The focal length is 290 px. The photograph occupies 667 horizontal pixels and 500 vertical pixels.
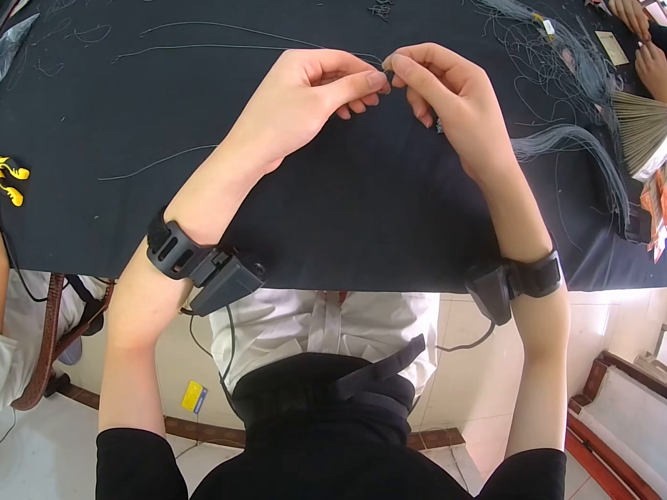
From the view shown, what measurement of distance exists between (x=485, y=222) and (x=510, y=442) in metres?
0.219

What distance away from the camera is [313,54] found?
16.1 centimetres

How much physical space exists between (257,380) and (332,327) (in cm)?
14.1

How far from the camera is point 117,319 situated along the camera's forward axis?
0.608 ft

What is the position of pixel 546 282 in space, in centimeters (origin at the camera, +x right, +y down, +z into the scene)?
(18.1, 2.5, 19.8)

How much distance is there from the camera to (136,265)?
0.592ft

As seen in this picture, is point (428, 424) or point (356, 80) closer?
point (356, 80)

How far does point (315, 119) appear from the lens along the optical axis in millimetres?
165

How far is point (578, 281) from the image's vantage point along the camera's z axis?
259 mm

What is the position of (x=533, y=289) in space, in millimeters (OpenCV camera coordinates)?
(174, 31, 207)

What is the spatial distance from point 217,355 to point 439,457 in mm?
928

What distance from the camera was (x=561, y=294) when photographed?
20.9cm

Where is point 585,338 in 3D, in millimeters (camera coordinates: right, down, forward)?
(1136, 373, 881)

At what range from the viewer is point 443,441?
2.918 feet

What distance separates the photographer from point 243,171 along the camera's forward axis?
167 mm

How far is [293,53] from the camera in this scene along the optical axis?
15.6cm

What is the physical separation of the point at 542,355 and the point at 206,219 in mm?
314

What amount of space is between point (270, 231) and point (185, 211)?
81 millimetres

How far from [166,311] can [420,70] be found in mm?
263
